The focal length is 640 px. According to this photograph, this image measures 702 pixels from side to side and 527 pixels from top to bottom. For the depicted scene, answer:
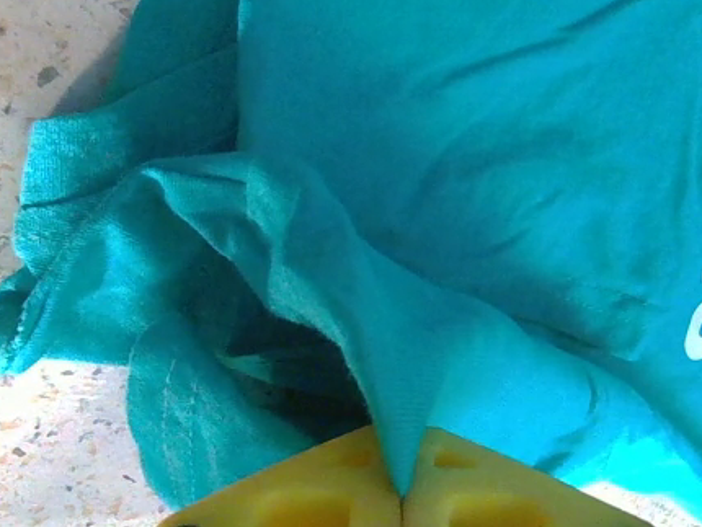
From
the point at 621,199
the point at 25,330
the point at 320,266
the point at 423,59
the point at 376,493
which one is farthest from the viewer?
the point at 621,199

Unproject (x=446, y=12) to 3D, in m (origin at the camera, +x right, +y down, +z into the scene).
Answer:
(0.023, -0.059, 0.146)

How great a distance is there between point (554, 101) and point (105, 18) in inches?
4.29

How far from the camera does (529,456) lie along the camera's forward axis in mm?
173

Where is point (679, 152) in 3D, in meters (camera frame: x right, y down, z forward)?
(0.098, -0.033, 0.182)

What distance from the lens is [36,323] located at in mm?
128

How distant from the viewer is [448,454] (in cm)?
8.2

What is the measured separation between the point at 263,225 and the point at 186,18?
1.85 inches

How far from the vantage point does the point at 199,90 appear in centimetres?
13.2

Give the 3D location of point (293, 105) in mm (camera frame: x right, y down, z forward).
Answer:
(-13, -35, 140)

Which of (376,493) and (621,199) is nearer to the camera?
(376,493)

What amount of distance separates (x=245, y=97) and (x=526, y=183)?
7.8cm

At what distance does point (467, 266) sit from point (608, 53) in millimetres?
69

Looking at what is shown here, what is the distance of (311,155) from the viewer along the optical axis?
0.146 metres

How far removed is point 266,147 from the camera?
0.460ft

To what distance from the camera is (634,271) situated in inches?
7.25

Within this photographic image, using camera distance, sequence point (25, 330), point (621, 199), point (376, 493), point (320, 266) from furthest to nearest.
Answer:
1. point (621, 199)
2. point (25, 330)
3. point (320, 266)
4. point (376, 493)

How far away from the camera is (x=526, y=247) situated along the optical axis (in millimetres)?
172

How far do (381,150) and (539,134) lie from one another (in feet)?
0.148

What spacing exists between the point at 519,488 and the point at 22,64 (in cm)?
11.5

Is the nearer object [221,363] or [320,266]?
[320,266]

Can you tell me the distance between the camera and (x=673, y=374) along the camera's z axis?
23.0 centimetres
